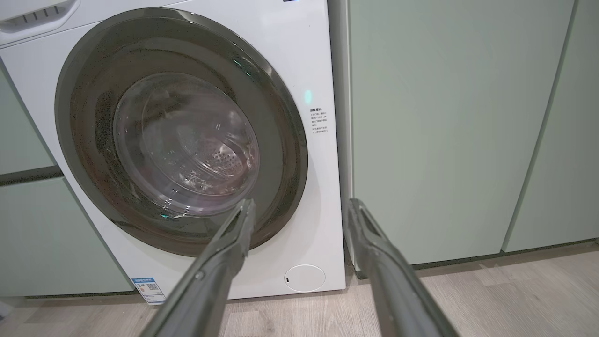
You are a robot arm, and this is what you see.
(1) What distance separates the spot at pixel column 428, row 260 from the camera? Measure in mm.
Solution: 614 mm.
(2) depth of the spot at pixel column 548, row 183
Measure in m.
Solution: 0.531 m.
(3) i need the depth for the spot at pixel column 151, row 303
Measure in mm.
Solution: 667 mm.
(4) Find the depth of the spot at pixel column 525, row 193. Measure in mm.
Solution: 540 mm.
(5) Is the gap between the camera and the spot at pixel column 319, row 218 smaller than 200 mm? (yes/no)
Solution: No.
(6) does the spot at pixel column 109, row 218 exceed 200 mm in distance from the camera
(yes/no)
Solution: Yes.
